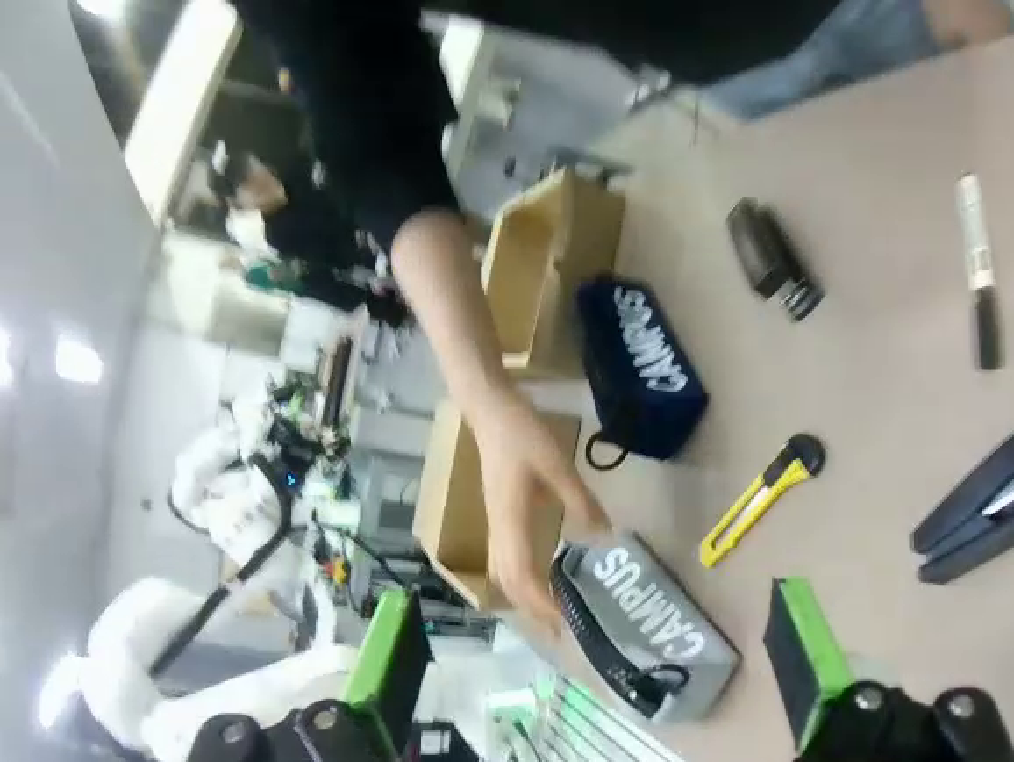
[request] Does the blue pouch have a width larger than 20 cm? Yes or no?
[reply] No.
